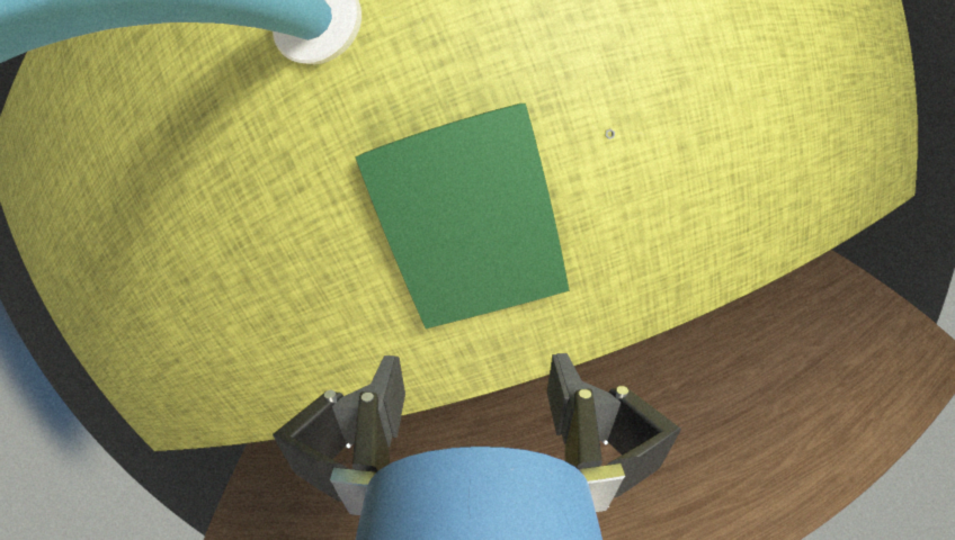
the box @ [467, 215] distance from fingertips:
20.4 centimeters
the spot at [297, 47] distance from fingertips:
33.0 centimeters
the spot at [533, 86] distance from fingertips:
28.0 centimeters
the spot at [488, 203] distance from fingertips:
20.5 centimeters
